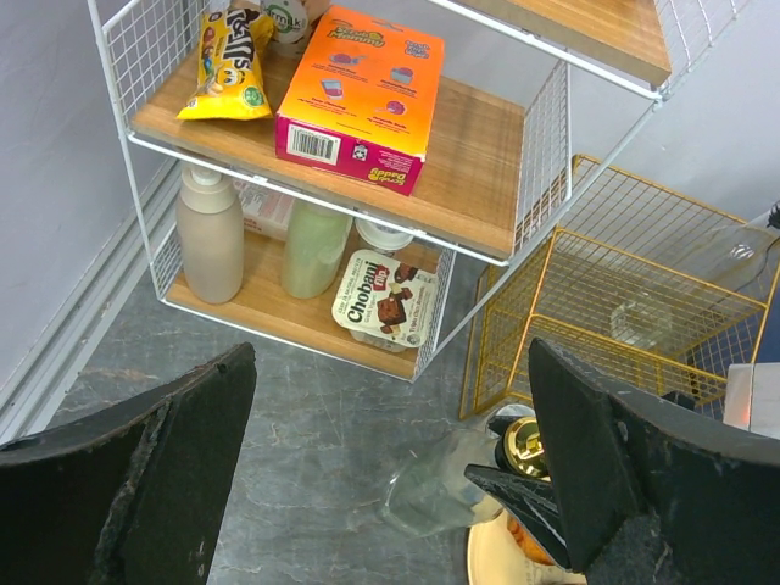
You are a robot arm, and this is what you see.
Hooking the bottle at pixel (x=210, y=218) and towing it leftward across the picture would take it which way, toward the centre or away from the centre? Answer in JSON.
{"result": "away from the centre"}
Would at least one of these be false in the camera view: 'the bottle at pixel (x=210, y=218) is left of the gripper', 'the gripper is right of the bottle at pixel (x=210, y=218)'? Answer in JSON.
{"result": "no"}
